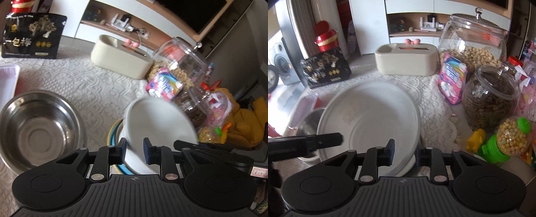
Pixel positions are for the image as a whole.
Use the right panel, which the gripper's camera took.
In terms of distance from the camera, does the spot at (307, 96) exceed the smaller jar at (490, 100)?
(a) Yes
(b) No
a
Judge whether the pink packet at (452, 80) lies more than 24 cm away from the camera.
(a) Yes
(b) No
a
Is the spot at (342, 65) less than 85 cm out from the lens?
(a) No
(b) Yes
b
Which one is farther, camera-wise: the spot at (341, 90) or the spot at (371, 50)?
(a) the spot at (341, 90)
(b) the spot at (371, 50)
b
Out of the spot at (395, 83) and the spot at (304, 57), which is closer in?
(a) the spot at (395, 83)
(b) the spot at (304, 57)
a
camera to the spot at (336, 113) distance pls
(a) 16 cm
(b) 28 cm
a
